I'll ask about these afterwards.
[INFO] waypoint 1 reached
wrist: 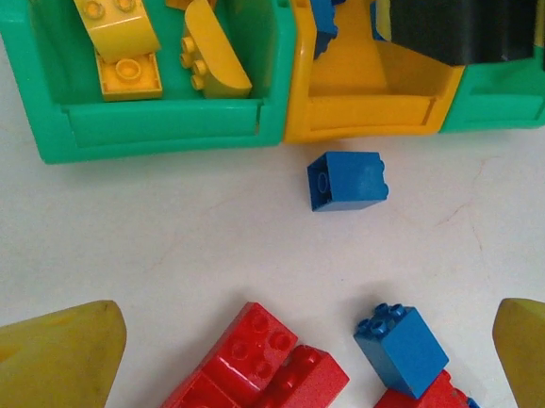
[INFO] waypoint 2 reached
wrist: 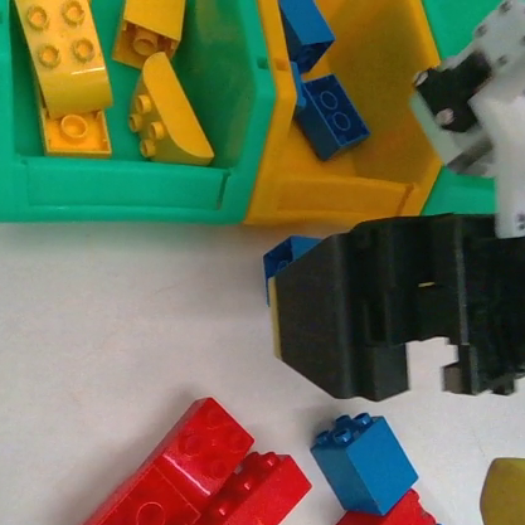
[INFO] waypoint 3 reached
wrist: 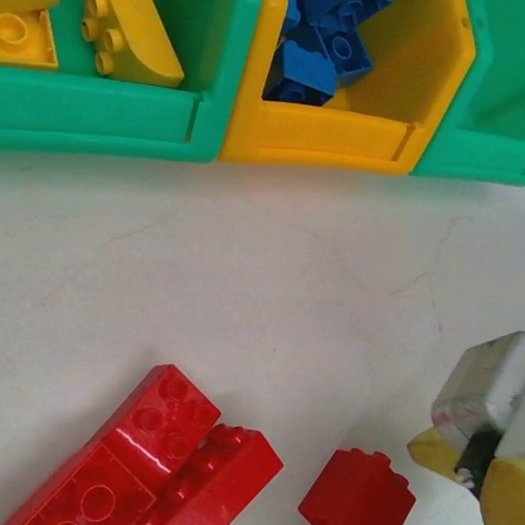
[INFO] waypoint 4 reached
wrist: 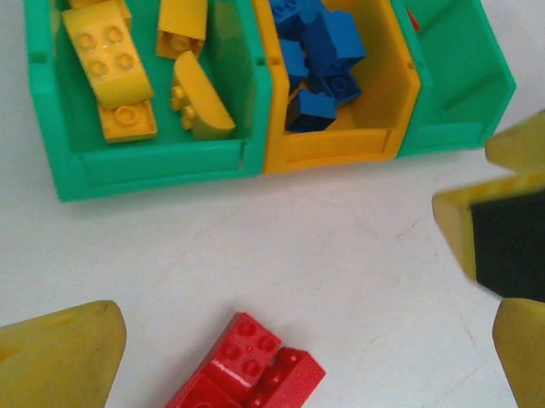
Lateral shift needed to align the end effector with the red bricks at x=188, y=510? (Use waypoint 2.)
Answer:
Left: 18 millimeters.
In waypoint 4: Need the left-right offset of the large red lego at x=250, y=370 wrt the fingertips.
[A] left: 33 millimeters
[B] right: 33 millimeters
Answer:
[A]
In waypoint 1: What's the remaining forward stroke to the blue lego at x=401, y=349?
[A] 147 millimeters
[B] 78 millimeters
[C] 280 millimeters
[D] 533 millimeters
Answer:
[B]
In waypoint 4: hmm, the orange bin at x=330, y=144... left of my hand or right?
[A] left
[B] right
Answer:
[B]
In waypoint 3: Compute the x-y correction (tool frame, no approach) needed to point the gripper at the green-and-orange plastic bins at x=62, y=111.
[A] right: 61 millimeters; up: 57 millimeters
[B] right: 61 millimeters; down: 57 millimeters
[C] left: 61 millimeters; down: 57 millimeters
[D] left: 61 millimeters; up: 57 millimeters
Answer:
[D]
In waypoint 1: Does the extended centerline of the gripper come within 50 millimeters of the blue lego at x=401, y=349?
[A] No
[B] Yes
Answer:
[A]
